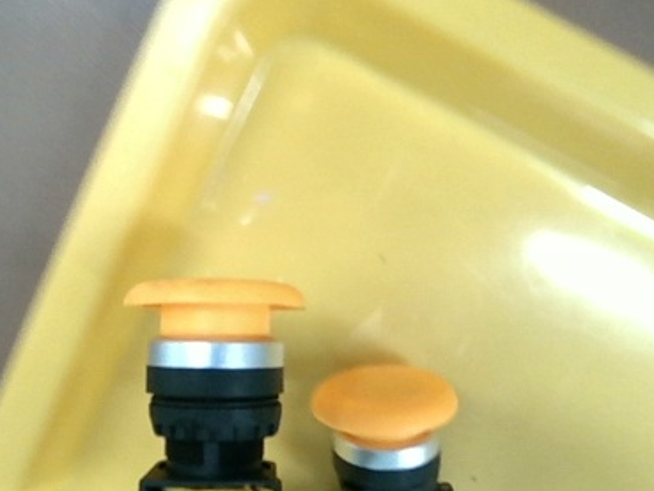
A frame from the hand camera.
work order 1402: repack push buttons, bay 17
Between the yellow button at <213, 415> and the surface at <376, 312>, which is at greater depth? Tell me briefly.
The surface at <376, 312> is the more distant one.
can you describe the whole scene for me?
a shiny yellow tray sits on a dark greyish surface, with light reflecting off its glossy plastic. inside it near the bottom of the view are two orange mushroom-style push buttons with silver collars and black bodies. one is seen from the side and the other is tilted so its rounded cap shows, and both are cut off by the bottom edge.
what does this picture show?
it shows a pair of orange-topped push buttons with black bodies lying in a glossy yellow tray.
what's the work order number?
work order 1402
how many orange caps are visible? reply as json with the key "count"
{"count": 2}
